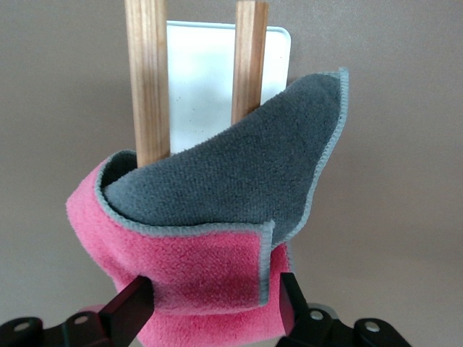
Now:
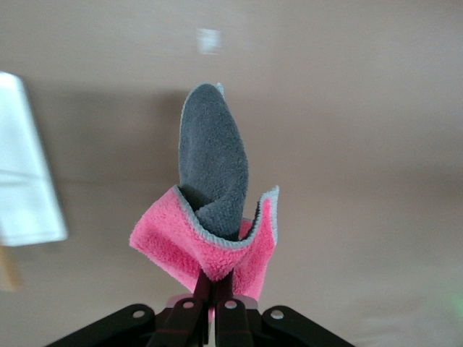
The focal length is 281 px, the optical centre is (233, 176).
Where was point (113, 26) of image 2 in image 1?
out of view
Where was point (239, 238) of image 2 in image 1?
moved
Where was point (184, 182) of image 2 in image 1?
moved
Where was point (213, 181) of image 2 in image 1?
moved
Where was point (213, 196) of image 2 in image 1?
moved
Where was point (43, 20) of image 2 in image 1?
out of view
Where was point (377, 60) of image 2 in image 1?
out of view
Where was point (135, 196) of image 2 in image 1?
[375, 235]
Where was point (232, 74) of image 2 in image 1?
out of view
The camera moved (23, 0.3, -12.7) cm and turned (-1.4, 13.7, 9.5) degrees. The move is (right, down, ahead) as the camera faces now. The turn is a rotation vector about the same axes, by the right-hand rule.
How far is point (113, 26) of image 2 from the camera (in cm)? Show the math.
Same point in image 1: out of view, so can't triangulate
Estimated depth ≈ 34.0 cm
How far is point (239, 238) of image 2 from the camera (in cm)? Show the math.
Same point in image 1: it moved, so can't triangulate
Estimated depth ≈ 13.5 cm
